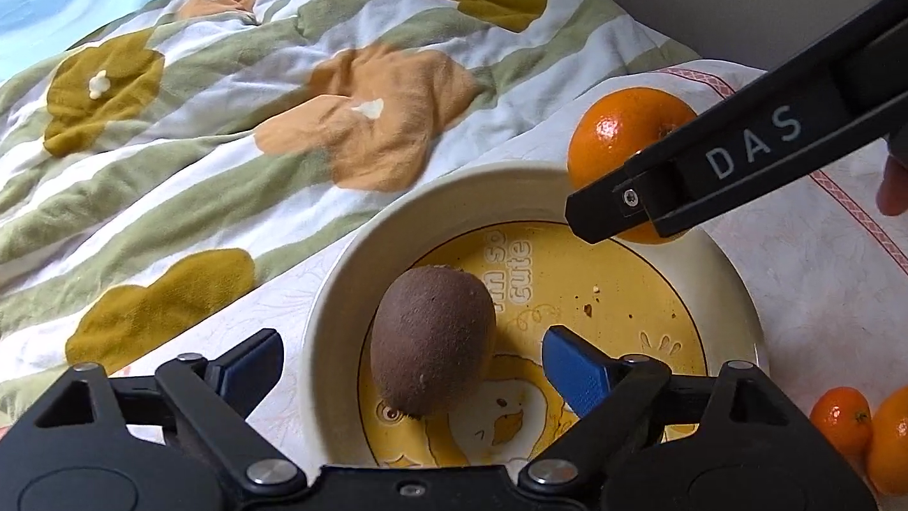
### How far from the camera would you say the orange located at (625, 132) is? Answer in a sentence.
The estimated depth of the orange located at (625, 132) from the camera is 5.6 in.

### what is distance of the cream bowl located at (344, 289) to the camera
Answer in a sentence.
The cream bowl located at (344, 289) has a depth from the camera of 7.8 in.

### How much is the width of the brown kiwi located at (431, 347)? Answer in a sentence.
The physical width of the brown kiwi located at (431, 347) comes out to 2.0 in.

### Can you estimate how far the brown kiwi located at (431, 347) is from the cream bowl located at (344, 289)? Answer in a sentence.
The estimated distance from the brown kiwi located at (431, 347) to the cream bowl located at (344, 289) is 1.9 in.

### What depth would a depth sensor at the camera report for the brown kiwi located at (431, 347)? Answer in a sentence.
The photo places the brown kiwi located at (431, 347) at a depth of 6.8 in.

